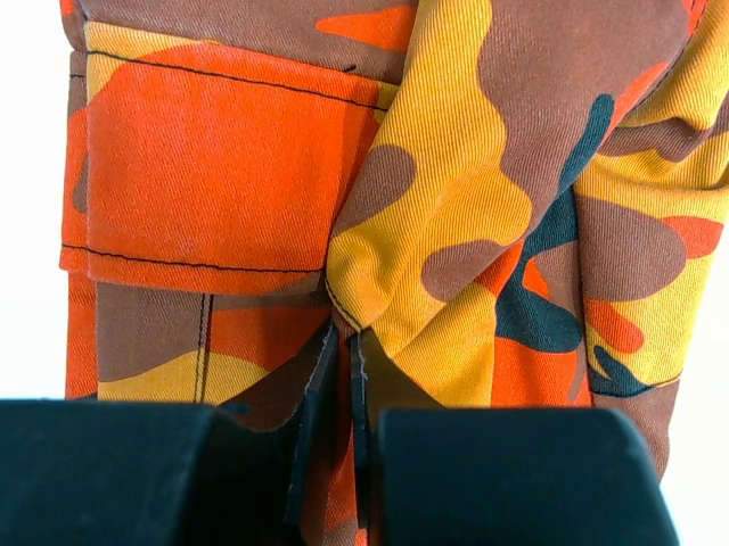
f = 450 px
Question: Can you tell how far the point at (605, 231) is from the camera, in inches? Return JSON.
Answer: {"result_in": 5.8}

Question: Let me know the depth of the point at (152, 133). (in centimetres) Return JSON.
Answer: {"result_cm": 11.2}

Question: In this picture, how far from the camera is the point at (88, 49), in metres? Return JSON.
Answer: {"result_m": 0.110}

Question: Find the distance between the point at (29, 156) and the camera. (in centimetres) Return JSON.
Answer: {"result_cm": 13.3}

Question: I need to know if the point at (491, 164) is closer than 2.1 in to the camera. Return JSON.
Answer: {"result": false}

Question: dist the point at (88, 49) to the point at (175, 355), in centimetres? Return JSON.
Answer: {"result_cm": 8.3}

